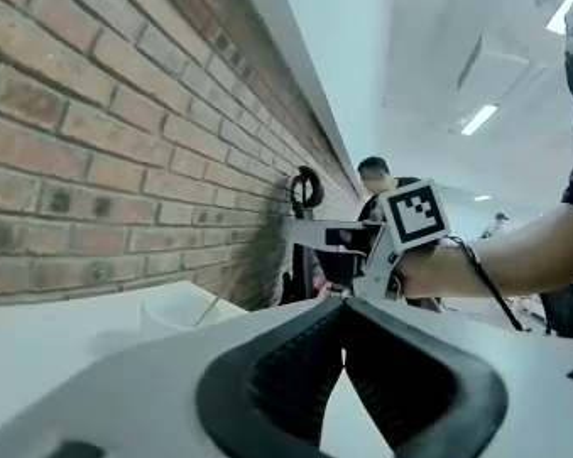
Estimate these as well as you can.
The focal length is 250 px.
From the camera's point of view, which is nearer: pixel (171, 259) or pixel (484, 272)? Looks like pixel (484, 272).
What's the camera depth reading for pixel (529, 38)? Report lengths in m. I'd estimate 1.26 m.
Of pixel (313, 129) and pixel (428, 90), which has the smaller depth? Pixel (313, 129) sits closer.
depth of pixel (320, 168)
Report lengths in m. That's 1.59 m.
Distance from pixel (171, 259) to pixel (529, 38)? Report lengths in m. 3.13 m or so.
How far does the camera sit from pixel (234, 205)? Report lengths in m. I'd say 0.81 m.
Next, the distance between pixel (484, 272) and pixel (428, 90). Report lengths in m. Best guess: 3.54 m.
